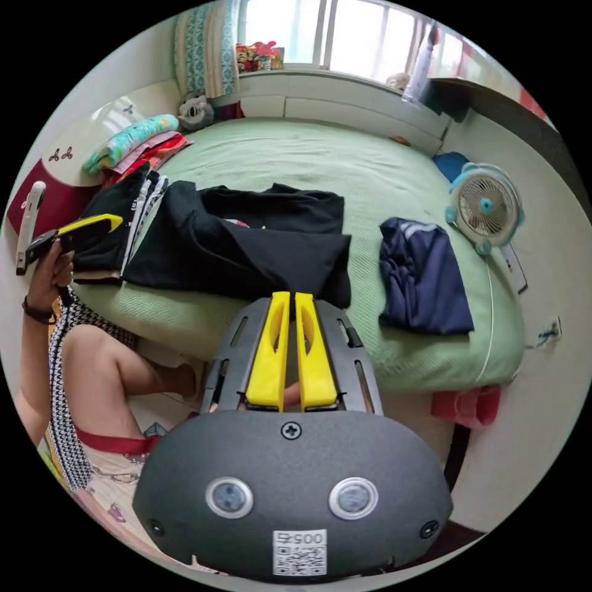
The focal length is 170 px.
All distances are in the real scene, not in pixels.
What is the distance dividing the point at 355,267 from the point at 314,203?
0.226 meters

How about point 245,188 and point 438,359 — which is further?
point 245,188

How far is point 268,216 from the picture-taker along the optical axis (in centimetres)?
43.7

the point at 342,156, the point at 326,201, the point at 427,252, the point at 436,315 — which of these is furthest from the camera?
the point at 342,156

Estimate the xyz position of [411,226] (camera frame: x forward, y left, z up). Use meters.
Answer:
(0.367, -0.290, 0.192)

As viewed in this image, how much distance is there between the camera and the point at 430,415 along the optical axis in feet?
2.364

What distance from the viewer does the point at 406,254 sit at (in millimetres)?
355

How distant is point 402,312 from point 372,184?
52.9 centimetres

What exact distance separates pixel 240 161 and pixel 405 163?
0.944m

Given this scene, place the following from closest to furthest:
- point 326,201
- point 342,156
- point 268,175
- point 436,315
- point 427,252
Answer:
point 436,315, point 427,252, point 326,201, point 268,175, point 342,156

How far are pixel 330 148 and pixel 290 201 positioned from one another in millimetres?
640

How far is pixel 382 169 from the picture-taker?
63.6 centimetres

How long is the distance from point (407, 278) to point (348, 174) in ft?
1.637

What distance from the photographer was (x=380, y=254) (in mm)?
385

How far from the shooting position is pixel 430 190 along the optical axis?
0.608 meters

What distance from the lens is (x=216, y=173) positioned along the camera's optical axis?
0.532 meters

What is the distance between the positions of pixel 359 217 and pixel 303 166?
0.356m

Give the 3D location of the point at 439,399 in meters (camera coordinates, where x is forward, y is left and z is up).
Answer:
(0.706, -0.826, -0.578)

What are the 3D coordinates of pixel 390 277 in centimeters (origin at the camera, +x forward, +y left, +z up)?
(34.8, -20.3, 5.2)

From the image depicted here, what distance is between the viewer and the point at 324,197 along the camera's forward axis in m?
0.460

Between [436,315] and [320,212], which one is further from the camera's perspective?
[320,212]

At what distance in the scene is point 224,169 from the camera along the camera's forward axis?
54.5 cm

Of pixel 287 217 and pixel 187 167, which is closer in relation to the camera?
pixel 287 217
